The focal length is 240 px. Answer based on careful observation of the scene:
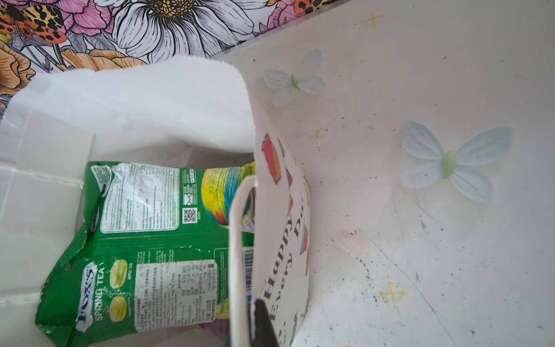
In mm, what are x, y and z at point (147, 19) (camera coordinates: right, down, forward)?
(-244, -269, 427)

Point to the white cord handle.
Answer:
(237,246)

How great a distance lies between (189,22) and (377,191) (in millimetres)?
431

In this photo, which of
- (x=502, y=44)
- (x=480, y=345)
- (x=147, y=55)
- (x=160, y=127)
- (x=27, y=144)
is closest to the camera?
(x=27, y=144)

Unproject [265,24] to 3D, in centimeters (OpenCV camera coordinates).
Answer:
(-2.6, -27.3, 47.4)

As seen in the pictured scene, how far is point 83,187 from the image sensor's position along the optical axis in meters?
0.168

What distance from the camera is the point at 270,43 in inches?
17.85

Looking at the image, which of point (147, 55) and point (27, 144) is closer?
point (27, 144)

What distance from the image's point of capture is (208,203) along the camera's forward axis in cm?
18.6

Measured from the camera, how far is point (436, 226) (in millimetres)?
293

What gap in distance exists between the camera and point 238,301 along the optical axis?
80mm

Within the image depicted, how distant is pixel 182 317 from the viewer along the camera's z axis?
0.554ft

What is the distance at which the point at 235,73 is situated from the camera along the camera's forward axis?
12.2cm

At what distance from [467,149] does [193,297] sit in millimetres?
331

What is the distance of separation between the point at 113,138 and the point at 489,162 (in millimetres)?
384

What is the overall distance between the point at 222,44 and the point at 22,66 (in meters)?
0.451

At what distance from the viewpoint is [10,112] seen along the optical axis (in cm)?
13.2

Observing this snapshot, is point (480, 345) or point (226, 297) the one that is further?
point (480, 345)
